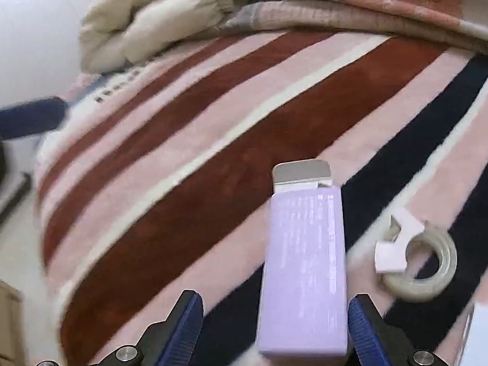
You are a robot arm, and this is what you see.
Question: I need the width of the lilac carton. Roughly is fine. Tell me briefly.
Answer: roughly 4 cm

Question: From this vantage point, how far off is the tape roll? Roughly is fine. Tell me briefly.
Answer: Roughly 13 cm from the viewpoint.

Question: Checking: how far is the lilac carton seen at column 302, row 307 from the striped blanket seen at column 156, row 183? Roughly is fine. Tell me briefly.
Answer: approx 18 cm

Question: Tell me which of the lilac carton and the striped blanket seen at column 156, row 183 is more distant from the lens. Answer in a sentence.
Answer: The striped blanket is more distant.

